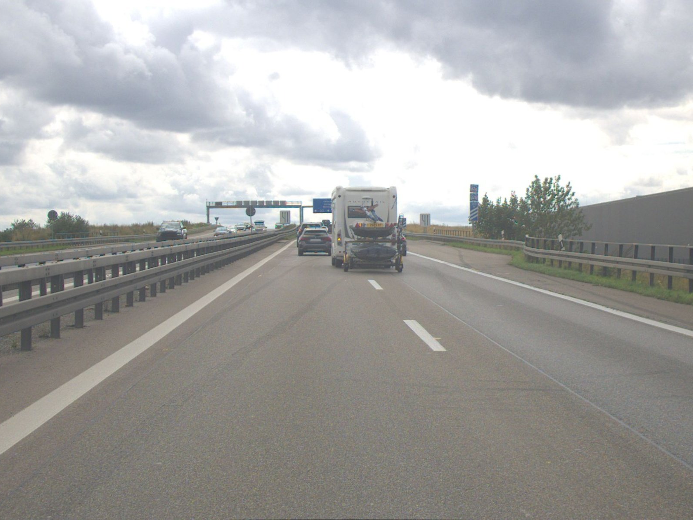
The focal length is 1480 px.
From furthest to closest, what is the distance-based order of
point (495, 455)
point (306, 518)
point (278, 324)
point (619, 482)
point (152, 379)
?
point (278, 324) > point (152, 379) > point (495, 455) > point (619, 482) > point (306, 518)

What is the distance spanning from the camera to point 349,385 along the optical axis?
1413 cm

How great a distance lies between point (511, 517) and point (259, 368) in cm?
804

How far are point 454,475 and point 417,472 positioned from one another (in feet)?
0.74

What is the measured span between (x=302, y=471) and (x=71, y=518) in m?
1.87

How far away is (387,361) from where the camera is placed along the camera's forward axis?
54.9 ft

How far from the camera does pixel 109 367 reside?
51.6 feet

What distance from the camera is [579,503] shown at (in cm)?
829

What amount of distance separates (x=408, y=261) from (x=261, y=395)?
3438 centimetres

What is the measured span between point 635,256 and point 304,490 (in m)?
33.7

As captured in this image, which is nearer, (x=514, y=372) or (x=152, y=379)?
(x=152, y=379)

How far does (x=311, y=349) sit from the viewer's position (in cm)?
1802

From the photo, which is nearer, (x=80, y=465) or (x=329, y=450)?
(x=80, y=465)

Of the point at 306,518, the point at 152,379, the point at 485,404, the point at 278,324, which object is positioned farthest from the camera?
the point at 278,324

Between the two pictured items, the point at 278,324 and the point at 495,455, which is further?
the point at 278,324

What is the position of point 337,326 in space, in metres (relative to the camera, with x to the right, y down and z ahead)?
(-0.14, 0.99, 22.25)

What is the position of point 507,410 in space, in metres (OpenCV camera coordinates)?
(1.35, 1.25, 12.43)

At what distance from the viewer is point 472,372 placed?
15622 millimetres

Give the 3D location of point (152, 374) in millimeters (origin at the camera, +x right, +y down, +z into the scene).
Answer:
(-1989, 1161, 15216)

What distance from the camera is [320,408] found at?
1239cm

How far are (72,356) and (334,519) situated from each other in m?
9.84

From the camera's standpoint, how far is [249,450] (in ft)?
33.1

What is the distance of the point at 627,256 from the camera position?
138ft
